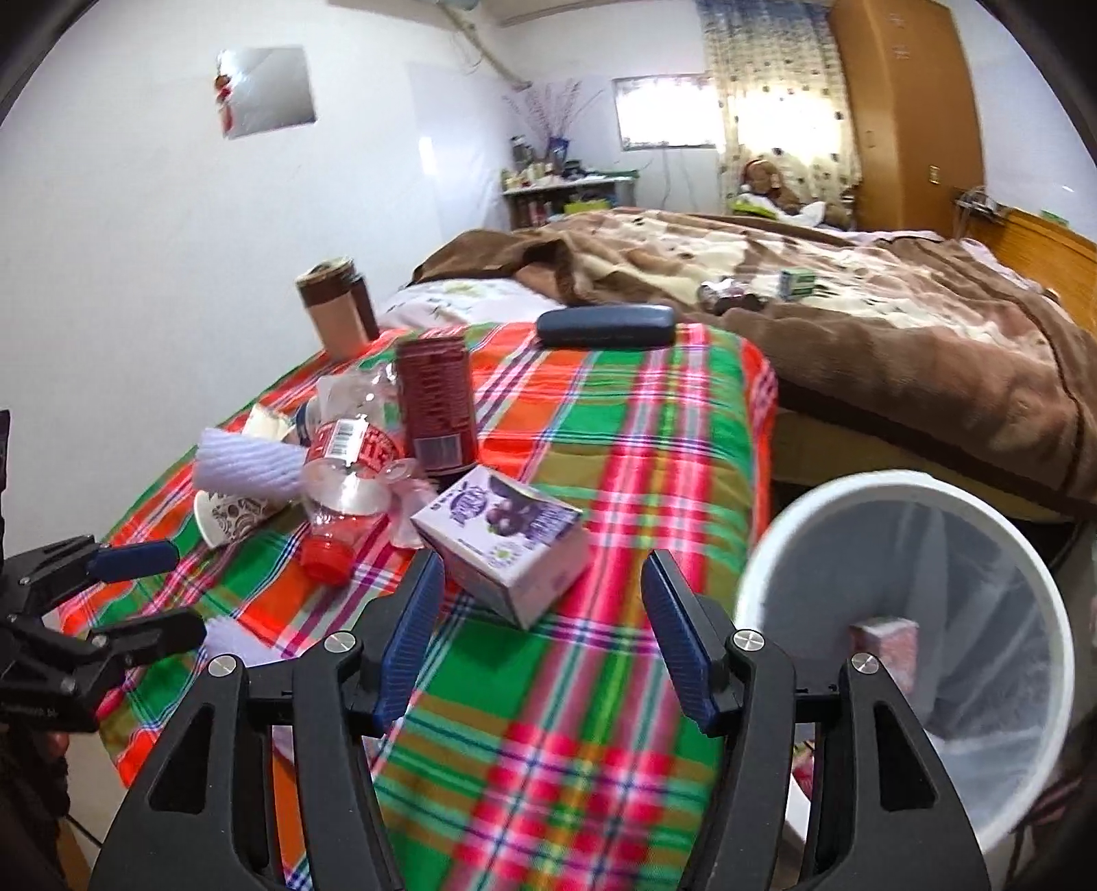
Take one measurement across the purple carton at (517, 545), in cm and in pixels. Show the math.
Real size ≈ 7.6 cm
Opposite edges: (454, 484), (566, 591)
Size in the image = sqrt((566 - 454)^2 + (591 - 484)^2) = 155 px
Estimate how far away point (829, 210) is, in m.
1.674
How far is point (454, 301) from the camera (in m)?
0.792
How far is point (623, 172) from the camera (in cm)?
217.7
